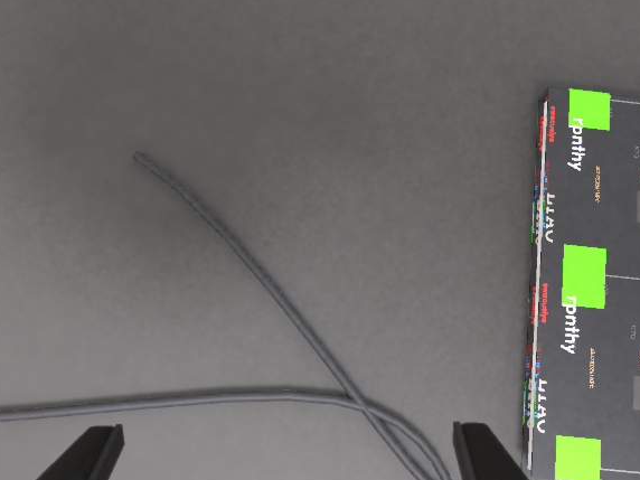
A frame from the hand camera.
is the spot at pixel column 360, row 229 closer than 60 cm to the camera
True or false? True
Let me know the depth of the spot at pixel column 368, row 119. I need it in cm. Approximately 25.7 cm
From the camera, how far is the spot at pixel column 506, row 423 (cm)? Approximately 23.9 cm
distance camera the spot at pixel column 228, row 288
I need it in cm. Approximately 24.4 cm
